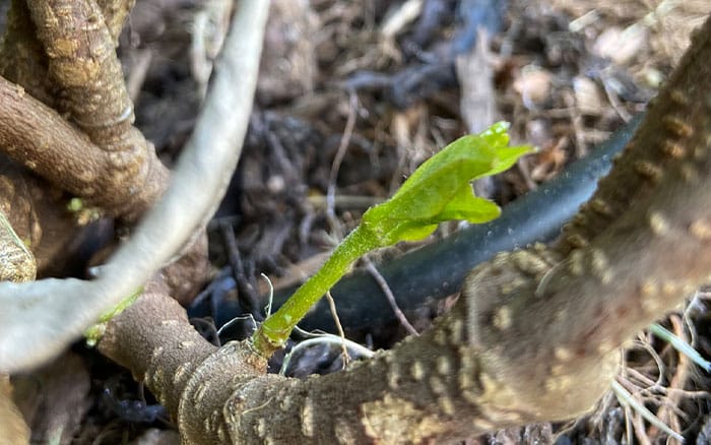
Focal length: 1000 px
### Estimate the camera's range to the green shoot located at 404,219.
7.9 inches.

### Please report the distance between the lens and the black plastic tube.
11.1 inches.

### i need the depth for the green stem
8.4 inches.

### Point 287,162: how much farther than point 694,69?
7.2 inches.

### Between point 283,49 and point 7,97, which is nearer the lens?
Point 7,97.

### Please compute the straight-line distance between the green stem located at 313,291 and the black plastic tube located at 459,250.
3.1 inches.

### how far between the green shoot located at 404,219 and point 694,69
2.5 inches.

